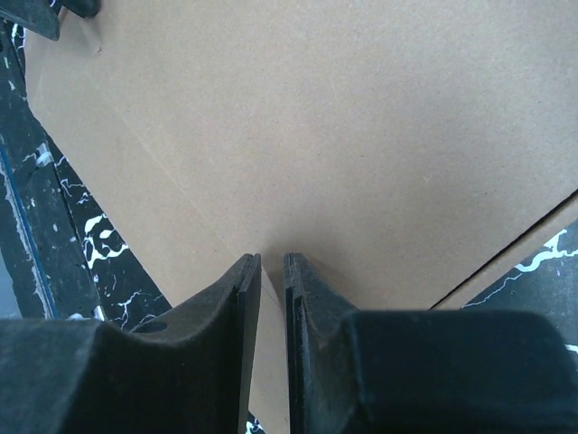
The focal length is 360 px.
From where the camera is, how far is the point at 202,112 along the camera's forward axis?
0.170m

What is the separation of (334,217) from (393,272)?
0.032m

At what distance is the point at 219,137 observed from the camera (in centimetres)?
16.7

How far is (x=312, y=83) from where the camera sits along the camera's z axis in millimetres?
143

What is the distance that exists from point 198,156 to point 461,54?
0.119 metres

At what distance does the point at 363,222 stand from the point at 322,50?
7.0 cm

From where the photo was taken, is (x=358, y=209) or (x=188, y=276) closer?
(x=358, y=209)

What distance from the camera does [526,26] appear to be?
11.1 centimetres

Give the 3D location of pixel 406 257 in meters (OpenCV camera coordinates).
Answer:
(0.044, 0.014, 0.133)

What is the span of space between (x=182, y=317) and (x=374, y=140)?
0.095 m

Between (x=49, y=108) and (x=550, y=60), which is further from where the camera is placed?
(x=49, y=108)

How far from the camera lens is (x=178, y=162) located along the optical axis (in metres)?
0.180

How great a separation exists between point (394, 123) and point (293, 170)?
0.146 feet

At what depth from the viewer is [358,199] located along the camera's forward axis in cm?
14.0

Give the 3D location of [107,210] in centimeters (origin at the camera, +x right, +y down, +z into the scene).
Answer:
(-11.0, -0.6, 21.3)

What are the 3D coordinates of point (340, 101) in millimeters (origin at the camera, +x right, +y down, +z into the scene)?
(20, -46, 138)

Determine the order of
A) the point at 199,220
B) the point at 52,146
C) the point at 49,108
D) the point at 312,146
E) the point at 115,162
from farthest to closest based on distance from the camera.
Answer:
the point at 52,146 > the point at 49,108 > the point at 115,162 > the point at 199,220 > the point at 312,146

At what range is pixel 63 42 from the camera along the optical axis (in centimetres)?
21.2

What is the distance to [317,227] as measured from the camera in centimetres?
14.9

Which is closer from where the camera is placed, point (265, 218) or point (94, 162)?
point (265, 218)

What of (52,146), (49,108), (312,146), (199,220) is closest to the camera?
(312,146)

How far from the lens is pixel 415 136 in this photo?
0.418 ft

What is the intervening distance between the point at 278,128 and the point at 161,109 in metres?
0.070
